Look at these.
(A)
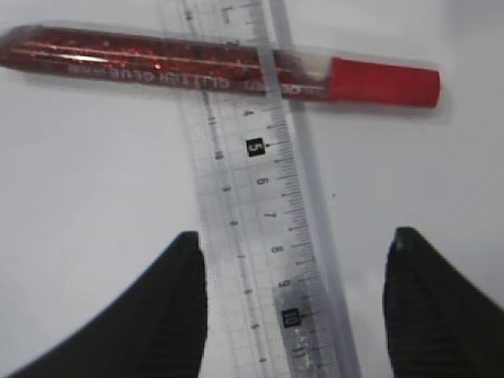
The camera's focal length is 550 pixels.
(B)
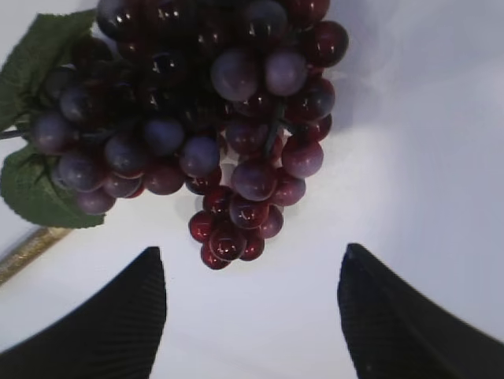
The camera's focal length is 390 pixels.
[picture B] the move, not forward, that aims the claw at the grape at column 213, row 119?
14 millimeters left, 25 millimeters up
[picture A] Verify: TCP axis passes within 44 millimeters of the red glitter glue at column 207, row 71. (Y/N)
Y
